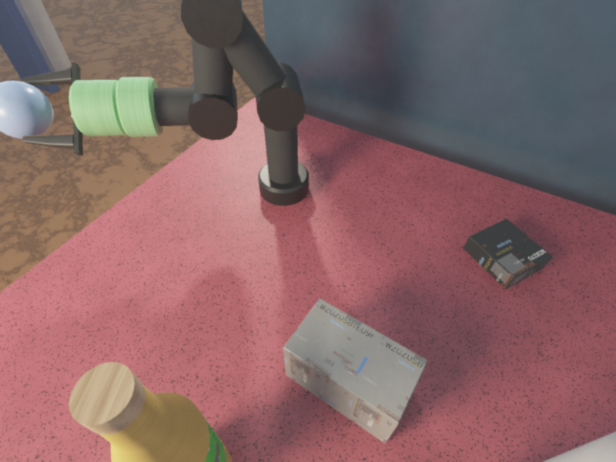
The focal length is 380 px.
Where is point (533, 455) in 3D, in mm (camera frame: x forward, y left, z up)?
(370, -222, -220)

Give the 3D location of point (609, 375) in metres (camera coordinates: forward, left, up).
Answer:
(0.422, -0.338, -0.162)

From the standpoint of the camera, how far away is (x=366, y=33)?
66.8cm

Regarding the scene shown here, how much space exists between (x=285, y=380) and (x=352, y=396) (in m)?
0.10

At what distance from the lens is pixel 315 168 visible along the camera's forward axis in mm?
656

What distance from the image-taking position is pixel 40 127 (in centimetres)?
45.6

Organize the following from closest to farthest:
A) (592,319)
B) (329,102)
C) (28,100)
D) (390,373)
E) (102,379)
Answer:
(102,379) < (390,373) < (28,100) < (592,319) < (329,102)

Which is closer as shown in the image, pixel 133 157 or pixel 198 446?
pixel 198 446

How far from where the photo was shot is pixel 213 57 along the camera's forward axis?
42.4cm

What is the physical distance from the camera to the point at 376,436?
0.38 m

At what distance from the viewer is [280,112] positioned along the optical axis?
474mm

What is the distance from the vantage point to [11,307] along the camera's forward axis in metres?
0.47

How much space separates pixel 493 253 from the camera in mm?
499

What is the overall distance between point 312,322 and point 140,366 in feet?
0.68

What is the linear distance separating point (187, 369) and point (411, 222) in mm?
369

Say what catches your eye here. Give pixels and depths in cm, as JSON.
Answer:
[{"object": "ball", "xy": [24, 110], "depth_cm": 43.4}, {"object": "box", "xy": [507, 253], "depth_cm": 49.9}, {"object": "bottle", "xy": [142, 419], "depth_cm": 20.0}]

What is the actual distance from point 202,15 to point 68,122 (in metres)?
2.52

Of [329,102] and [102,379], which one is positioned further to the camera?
[329,102]
